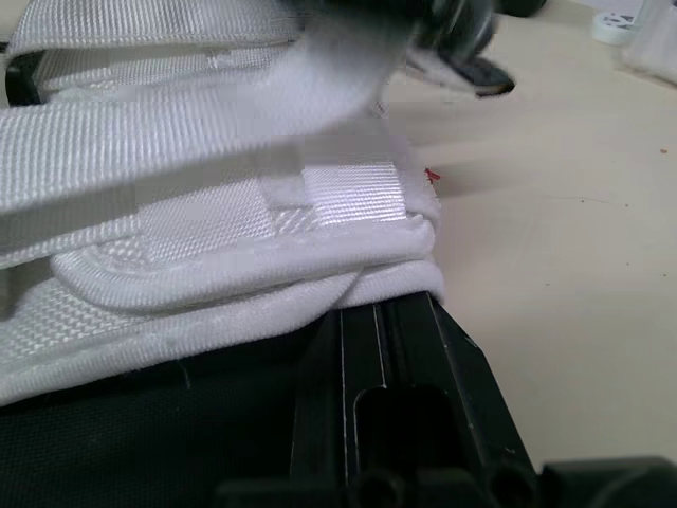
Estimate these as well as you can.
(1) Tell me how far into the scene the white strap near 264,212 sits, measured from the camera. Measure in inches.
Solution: 2.9 in
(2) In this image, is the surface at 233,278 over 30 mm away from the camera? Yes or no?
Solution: yes
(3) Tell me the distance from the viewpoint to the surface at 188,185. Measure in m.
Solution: 0.073 m
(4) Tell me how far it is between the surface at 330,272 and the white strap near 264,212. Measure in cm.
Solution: 1.6 cm
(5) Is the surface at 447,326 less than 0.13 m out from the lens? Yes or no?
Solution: yes
